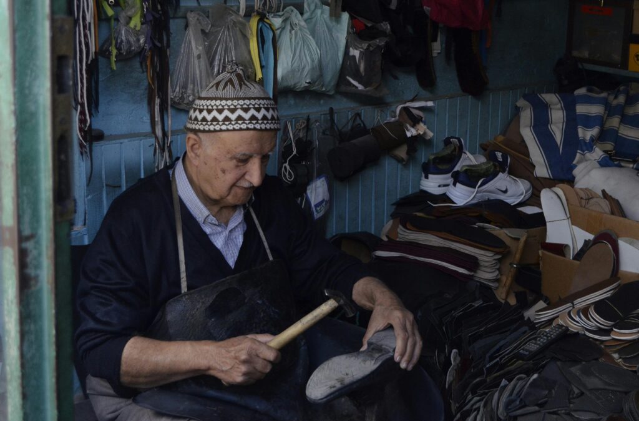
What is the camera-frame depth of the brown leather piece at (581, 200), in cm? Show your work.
Edges: (554, 191), (608, 202)
Physical size parallel to the image plane ≈ 30.0 cm
Size in pixels = √((608 - 554)² + (202 - 191)²) = 55 px
Focal length ≈ 760 px
Distance = focal length · physical size / size in pixels = 760 · 30.0 / 55 = 414.5 cm
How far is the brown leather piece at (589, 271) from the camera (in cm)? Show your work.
Edges: (570, 284), (616, 265)
Physical size parallel to the image plane ≈ 23.1 cm
Size in pixels = √((616 - 570)² + (284 - 265)²) = 50 px
Distance = focal length · physical size / size in pixels = 760 · 23.1 / 50 = 351.1 cm
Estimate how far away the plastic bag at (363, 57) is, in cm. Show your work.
Edges: (368, 27), (368, 95)
Physical size parallel to the image plane ≈ 35.3 cm
Size in pixels = 95 - 27 = 68 px
Distance = focal length · physical size / size in pixels = 760 · 35.3 / 68 = 394.5 cm
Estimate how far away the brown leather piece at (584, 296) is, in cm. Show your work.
Edges: (539, 312), (620, 279)
Physical size parallel to the image plane ≈ 38.6 cm
Size in pixels = √((620 - 539)² + (312 - 279)²) = 87 px
Distance = focal length · physical size / size in pixels = 760 · 38.6 / 87 = 337.2 cm
